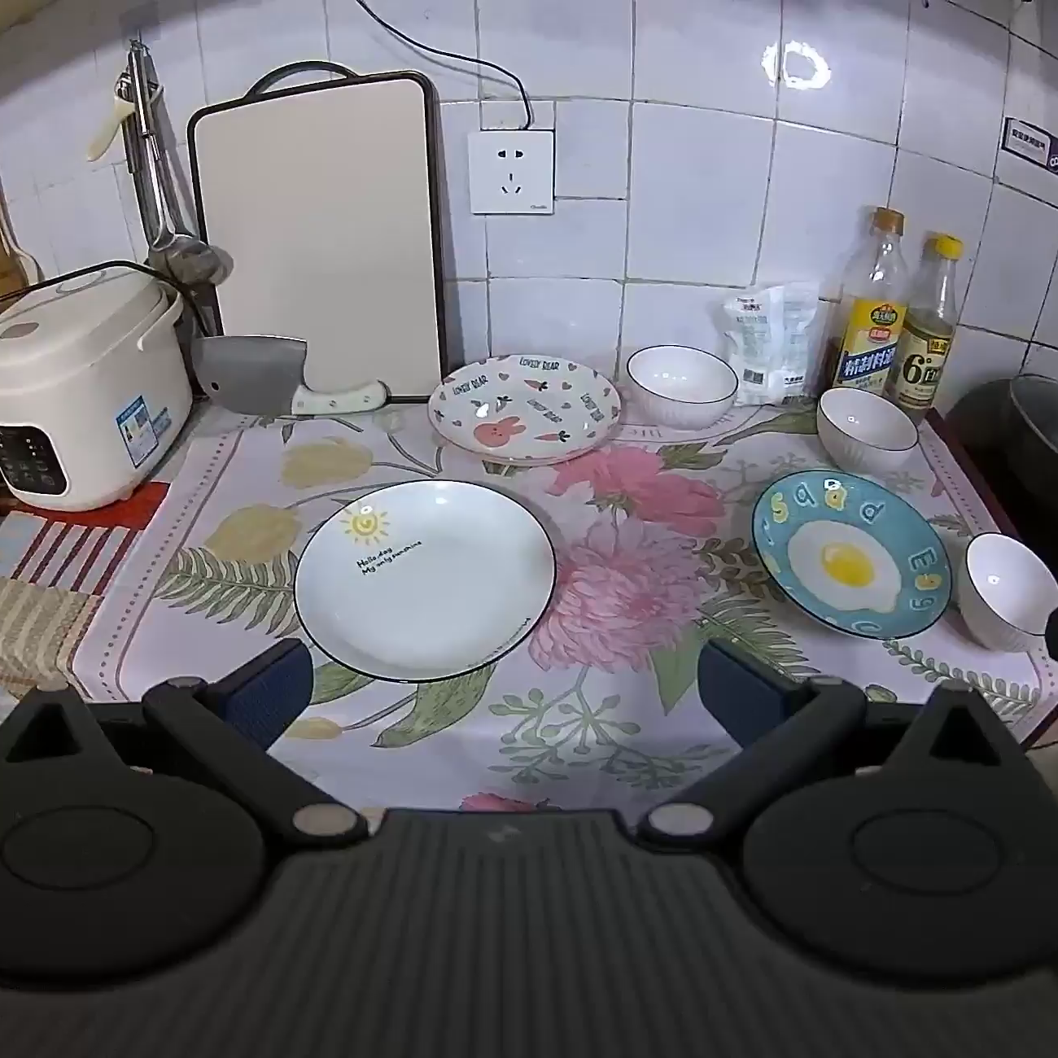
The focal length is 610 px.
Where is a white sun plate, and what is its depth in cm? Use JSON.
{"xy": [424, 579], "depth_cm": 49.0}
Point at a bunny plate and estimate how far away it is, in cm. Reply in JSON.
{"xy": [524, 408], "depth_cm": 66.4}
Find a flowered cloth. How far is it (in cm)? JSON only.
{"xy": [573, 733], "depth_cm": 38.9}
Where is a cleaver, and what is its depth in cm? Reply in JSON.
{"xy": [263, 377], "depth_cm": 66.6}
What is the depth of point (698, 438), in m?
0.623
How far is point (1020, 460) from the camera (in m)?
0.505
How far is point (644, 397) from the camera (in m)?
0.597
